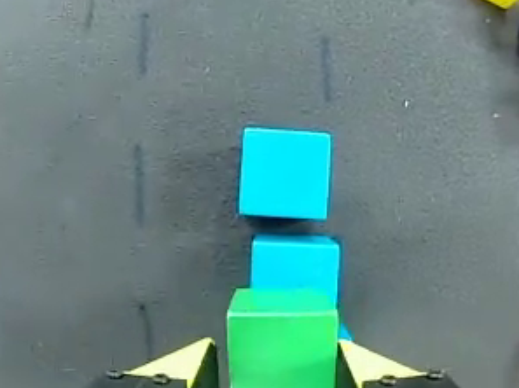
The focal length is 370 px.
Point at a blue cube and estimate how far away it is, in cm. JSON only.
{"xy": [285, 163], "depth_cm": 12.5}
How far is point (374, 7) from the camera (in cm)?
15.5
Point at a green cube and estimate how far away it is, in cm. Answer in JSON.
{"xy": [282, 332], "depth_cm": 9.4}
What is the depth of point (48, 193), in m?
0.152
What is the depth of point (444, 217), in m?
0.154
